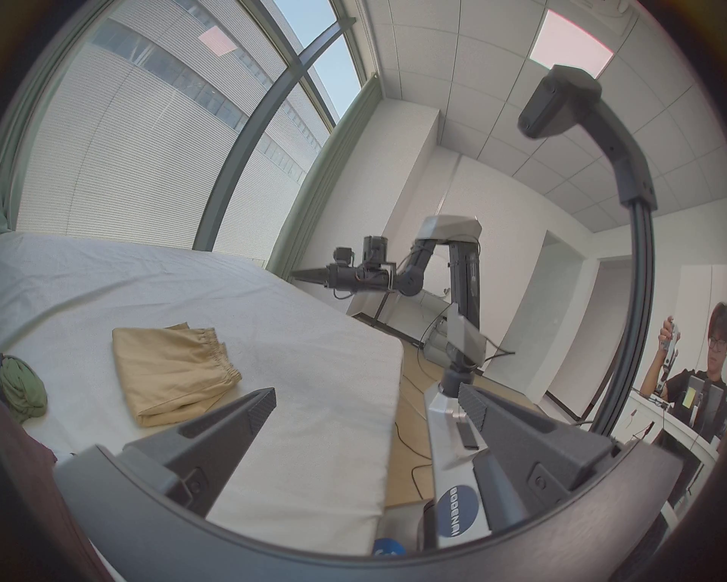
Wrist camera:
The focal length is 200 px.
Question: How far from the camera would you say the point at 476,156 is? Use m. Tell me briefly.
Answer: Measured from the camera, the point at 476,156 is 2.391 metres away.

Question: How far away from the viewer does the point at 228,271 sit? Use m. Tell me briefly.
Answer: Along the camera's viewing axis, the point at 228,271 is 1.003 metres out.

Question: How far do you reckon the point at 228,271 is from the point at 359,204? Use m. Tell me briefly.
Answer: The distance from the point at 228,271 to the point at 359,204 is 1.564 metres.

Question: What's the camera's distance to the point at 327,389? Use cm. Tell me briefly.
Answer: Seen from the camera, the point at 327,389 lies at a depth of 51.5 centimetres.

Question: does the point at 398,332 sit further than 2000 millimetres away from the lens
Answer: yes

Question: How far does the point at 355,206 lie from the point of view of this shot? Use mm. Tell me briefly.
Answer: The point at 355,206 is at a depth of 2087 millimetres.

